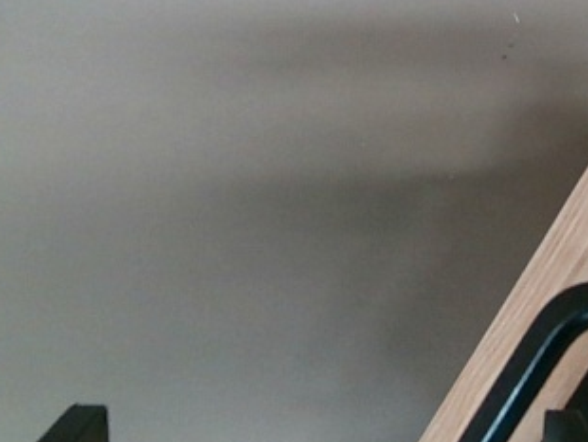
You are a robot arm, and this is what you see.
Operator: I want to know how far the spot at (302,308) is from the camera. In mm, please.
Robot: 484
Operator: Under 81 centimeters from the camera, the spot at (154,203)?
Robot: yes
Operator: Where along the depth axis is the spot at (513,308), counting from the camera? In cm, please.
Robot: 24.0
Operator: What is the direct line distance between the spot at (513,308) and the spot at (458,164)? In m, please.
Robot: 0.209
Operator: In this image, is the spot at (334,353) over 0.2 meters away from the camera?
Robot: yes
